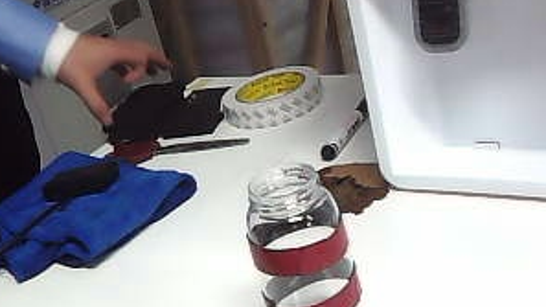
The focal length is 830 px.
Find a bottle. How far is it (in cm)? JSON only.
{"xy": [298, 238], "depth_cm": 51.4}
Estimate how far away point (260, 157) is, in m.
0.895
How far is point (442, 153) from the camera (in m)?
0.724
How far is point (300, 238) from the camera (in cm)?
51.3
